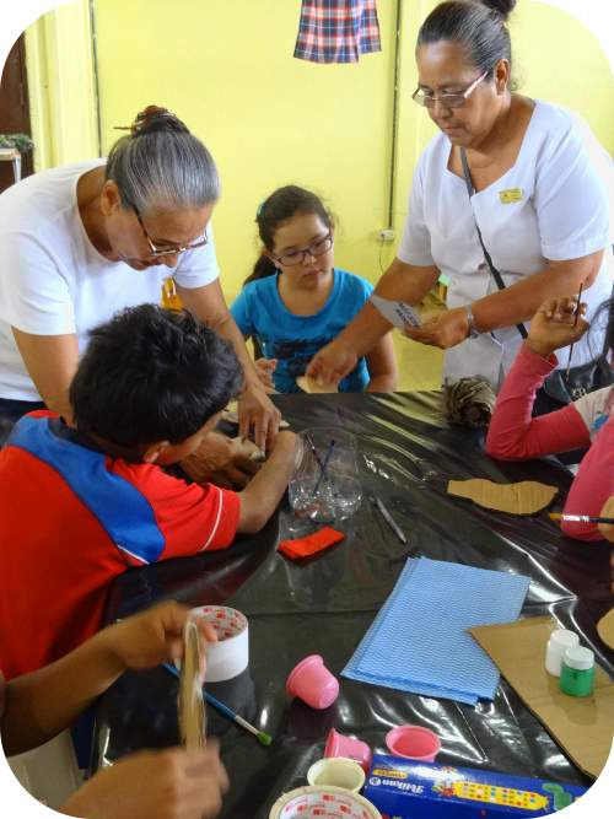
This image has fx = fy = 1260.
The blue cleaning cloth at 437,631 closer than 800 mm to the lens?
No
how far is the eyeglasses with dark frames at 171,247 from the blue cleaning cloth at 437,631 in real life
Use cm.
79.1 cm
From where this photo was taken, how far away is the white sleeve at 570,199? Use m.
2.425 m
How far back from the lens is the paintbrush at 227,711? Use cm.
154.2 cm
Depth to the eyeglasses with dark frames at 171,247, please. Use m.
2.081 m
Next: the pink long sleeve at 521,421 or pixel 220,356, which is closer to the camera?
Pixel 220,356
